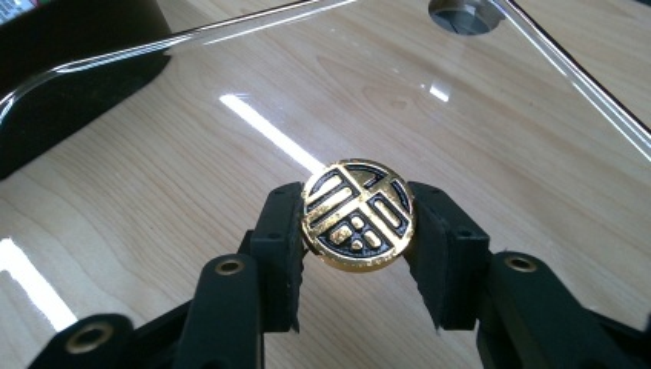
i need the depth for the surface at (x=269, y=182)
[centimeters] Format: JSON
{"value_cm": 17.5}
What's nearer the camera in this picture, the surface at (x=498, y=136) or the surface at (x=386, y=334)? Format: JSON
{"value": "surface at (x=386, y=334)"}
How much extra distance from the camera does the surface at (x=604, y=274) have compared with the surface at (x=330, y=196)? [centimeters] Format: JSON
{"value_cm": 5.7}
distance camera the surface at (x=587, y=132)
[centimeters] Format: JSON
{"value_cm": 18.7}
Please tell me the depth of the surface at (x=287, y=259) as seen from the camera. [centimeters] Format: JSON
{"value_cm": 7.2}
